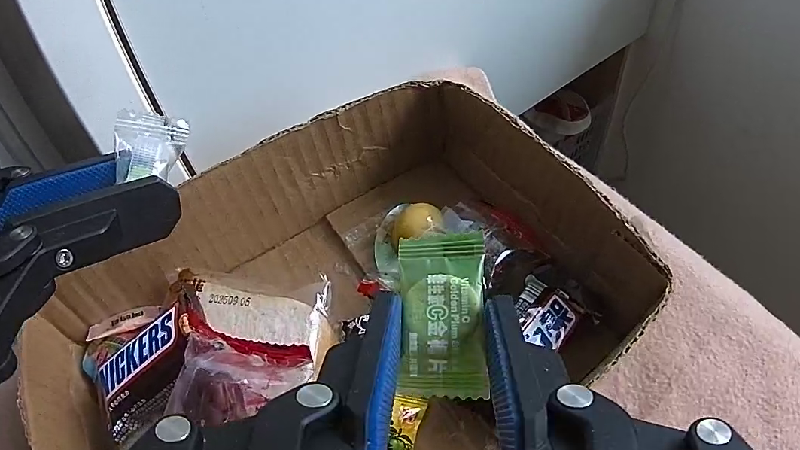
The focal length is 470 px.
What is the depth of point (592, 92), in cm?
71.0
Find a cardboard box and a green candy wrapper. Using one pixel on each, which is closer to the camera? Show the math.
Cardboard box: at (266, 215), depth ≈ 23.3 cm
Green candy wrapper: at (441, 266), depth ≈ 12.6 cm
Compare the depths: 12.6 < 23.3
Closer: green candy wrapper
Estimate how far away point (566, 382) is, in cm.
8.5
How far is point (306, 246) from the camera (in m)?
0.245
